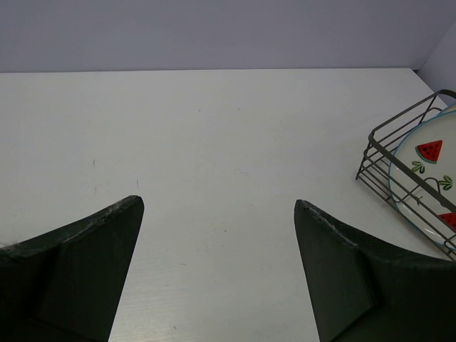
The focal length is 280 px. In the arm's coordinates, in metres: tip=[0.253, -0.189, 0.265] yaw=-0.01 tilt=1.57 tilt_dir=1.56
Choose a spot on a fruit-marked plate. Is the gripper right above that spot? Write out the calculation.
Fruit-marked plate: pixel (426, 151)
Going straight down, the gripper lands at: (194, 315)
Gap right in the picture ≈ 0.325 m
Gap up in the picture ≈ 0.211 m
Picture right, in the arm's axes = (cos(yaw), sin(yaw)) = (cos(-0.01), sin(-0.01)) = (1.000, -0.010)
Picture up, in the arm's axes = (-sin(yaw), cos(yaw)) = (0.010, 1.000)
Move = gap right * picture right + gap up * picture up = 0.325 * (1.000, -0.010) + 0.211 * (0.010, 1.000) = (0.327, 0.208) m
New position = tip + move = (0.253, -0.189) + (0.327, 0.208) = (0.580, 0.019) m
Length of the move = sqrt(0.327^2 + 0.208^2) = 0.388 m
Lined up (within 0.02 m)? 0.388 >= 0.02, so no
